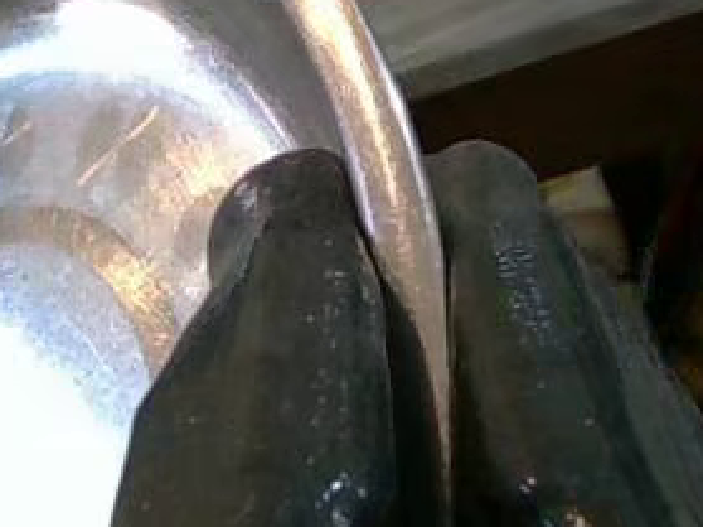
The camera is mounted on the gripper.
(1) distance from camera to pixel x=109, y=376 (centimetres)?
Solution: 13.4cm, roughly.
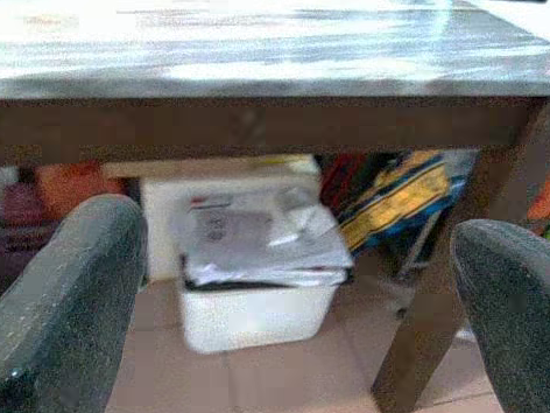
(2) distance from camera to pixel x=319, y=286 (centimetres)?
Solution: 87.6cm, roughly.
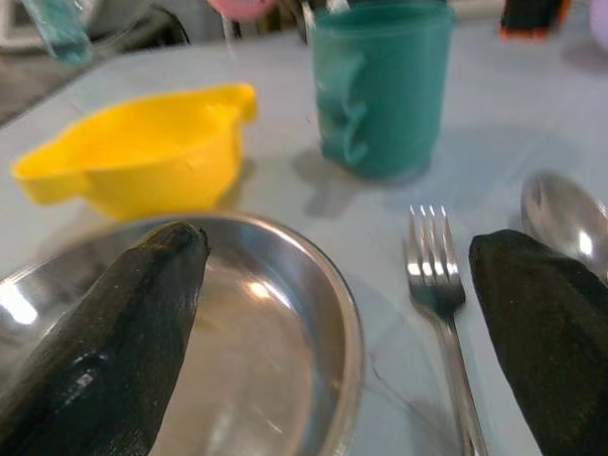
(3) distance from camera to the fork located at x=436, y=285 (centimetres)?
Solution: 17.3cm, roughly.
